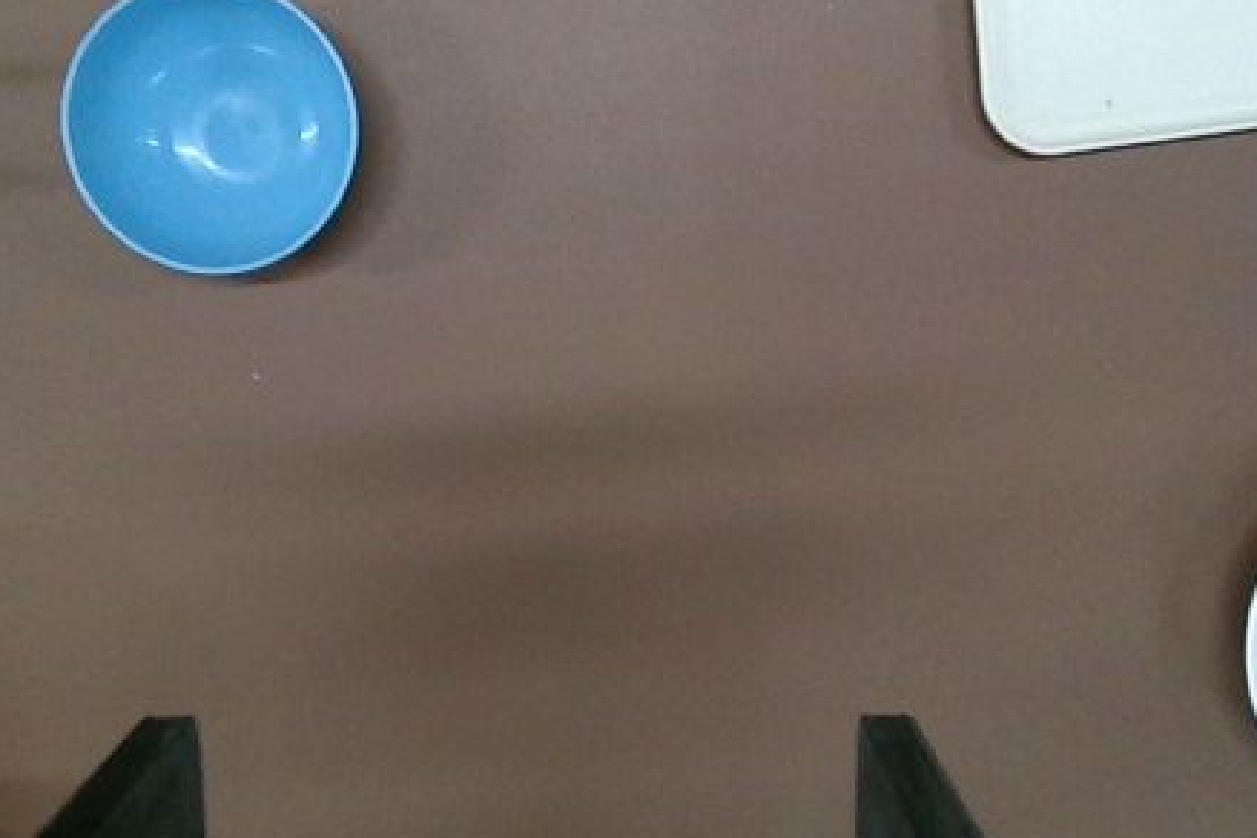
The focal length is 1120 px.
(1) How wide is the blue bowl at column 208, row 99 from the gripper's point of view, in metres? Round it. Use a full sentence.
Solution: For the blue bowl at column 208, row 99, the width is 0.14 m.
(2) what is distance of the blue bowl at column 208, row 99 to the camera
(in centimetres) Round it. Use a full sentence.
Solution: Along the camera's viewing axis, the blue bowl at column 208, row 99 is 55 cm out.
